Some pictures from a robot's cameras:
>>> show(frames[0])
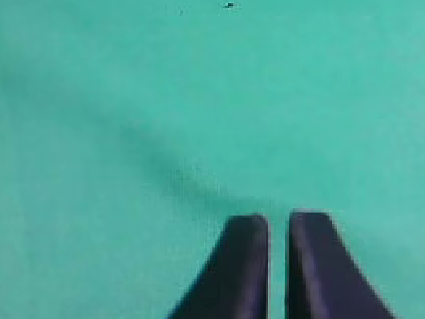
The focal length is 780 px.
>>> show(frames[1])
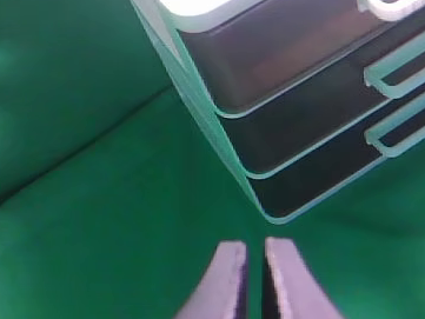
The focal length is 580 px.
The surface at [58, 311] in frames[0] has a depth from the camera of 25.4 cm.
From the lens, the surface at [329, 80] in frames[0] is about 32.7 cm away.
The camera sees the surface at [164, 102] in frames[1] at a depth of 72.6 cm.
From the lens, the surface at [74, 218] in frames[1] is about 65.8 cm away.
